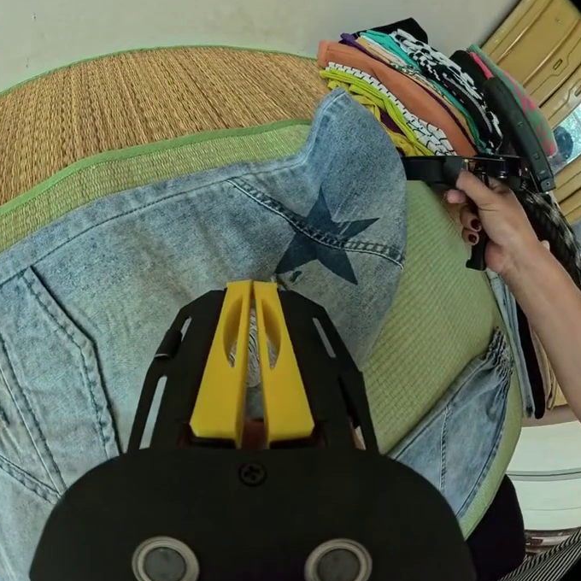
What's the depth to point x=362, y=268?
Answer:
Maybe 219 mm.
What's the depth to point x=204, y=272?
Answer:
Maybe 173 mm.
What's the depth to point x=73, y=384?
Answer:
Maybe 108 mm.
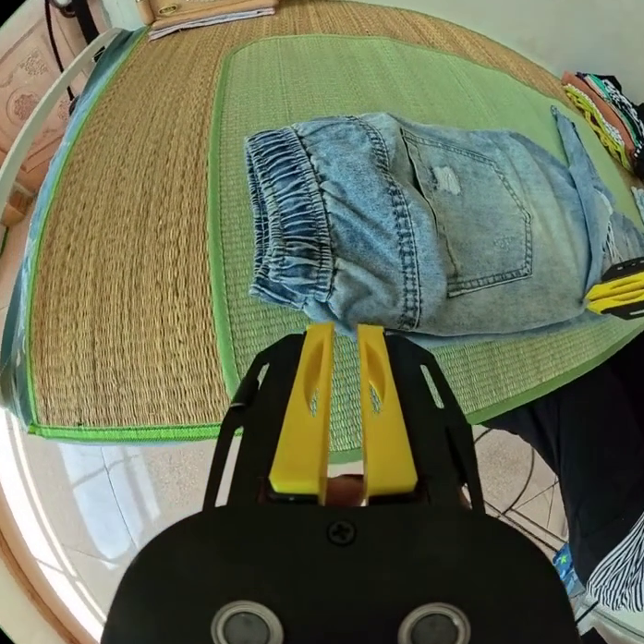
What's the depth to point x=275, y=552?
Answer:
Maybe 41 mm.
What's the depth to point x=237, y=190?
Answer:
Maybe 253 mm.
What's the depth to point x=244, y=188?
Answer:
Maybe 255 mm.
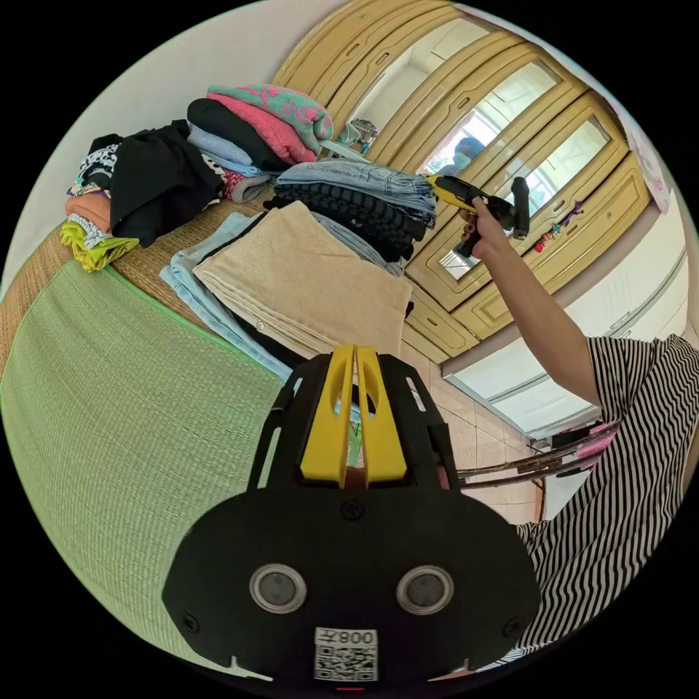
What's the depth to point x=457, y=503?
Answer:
Maybe 47 mm.
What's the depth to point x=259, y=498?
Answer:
Maybe 48 mm.
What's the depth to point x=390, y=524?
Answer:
Maybe 44 mm.
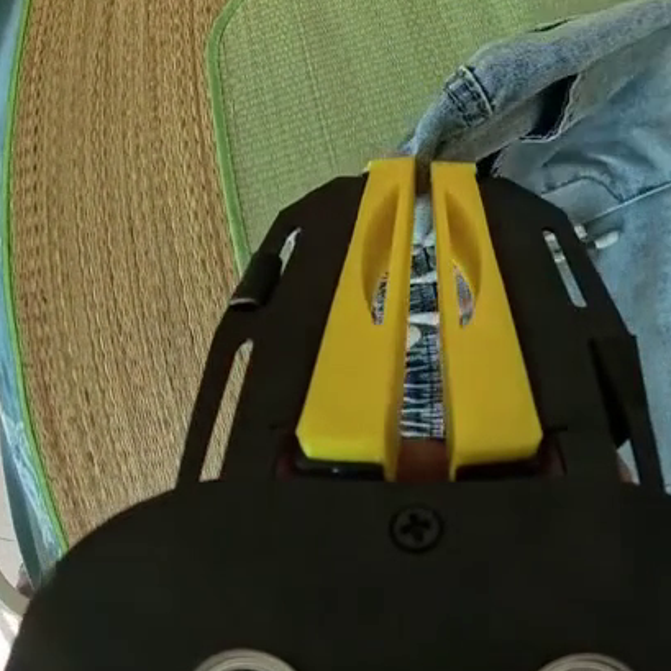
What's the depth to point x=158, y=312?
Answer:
Maybe 405 mm.
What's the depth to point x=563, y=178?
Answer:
Maybe 308 mm.
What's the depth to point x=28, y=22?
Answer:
Maybe 435 mm.
